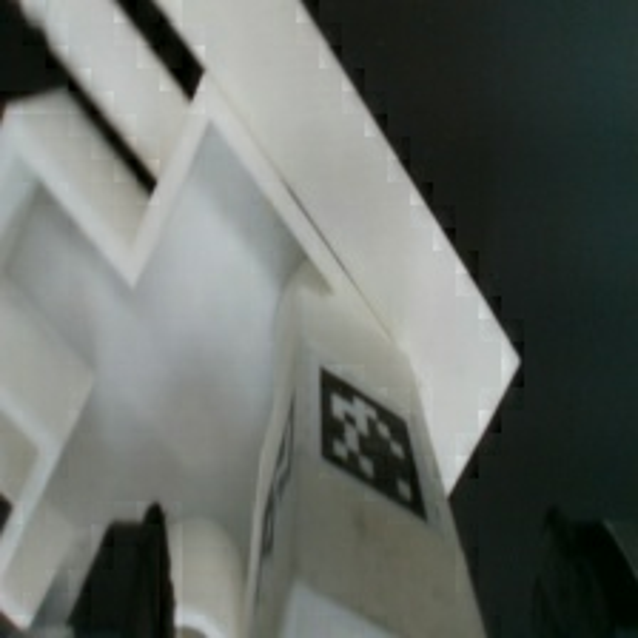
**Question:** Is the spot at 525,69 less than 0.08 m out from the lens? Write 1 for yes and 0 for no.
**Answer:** 0

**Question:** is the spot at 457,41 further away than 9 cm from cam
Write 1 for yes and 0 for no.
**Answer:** 1

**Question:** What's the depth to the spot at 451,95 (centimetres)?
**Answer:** About 13.9 cm.

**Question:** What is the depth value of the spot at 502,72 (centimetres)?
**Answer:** About 14.0 cm.

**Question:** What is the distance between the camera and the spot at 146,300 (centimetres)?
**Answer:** About 14.1 cm.

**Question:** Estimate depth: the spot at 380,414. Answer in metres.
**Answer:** About 0.096 m.

